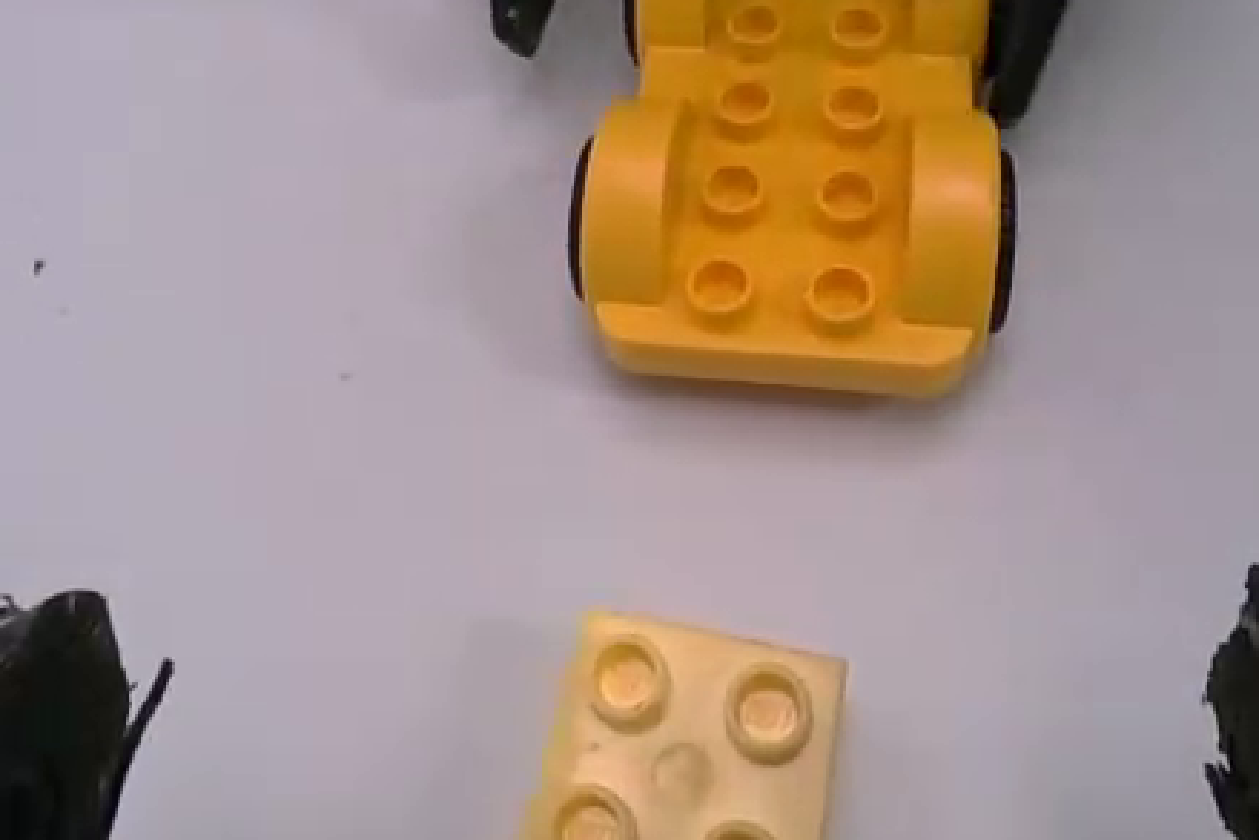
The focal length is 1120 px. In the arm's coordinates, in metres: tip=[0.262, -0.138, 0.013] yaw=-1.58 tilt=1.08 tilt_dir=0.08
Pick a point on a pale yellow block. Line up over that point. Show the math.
Pale yellow block: pixel (678, 775)
Going straight down, the gripper lands at: (718, 747)
Gap right in the image ≈ -0.005 m
Gap up in the image ≈ -0.003 m
Image right, in the arm's axes = (cos(yaw), sin(yaw)) = (cos(-1.58), sin(-1.58)) = (-0.009, -1.000)
Image up, in the arm's axes = (-sin(yaw), cos(yaw)) = (1.000, -0.009)
Move = gap right × image right + gap up × image up = -0.005 × (-0.009, -1.000) + (-0.003) × (1.000, -0.009) = (-0.003, 0.005) m
Goal = tip + move = (0.262, -0.138) + (-0.003, 0.005) = (0.259, -0.133) m
Distance to move = √((-0.003)² + 0.005²) = 0.006 m
Lined up already (within 0.02 m)? 0.006 < 0.02, so yes
